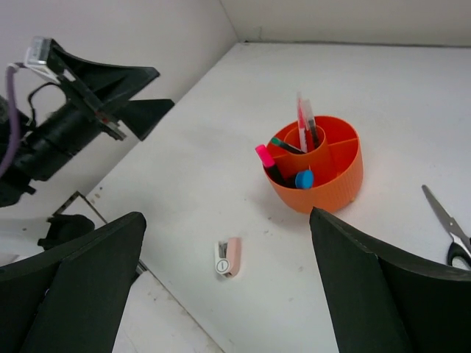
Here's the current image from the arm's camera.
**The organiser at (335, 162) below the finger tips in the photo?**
No

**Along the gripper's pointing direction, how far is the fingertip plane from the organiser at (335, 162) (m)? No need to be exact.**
0.21 m

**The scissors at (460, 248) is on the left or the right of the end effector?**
Right

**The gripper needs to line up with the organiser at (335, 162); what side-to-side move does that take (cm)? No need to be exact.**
Right by 15 cm

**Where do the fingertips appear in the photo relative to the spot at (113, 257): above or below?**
Above

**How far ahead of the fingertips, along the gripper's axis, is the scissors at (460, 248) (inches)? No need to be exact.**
3 in

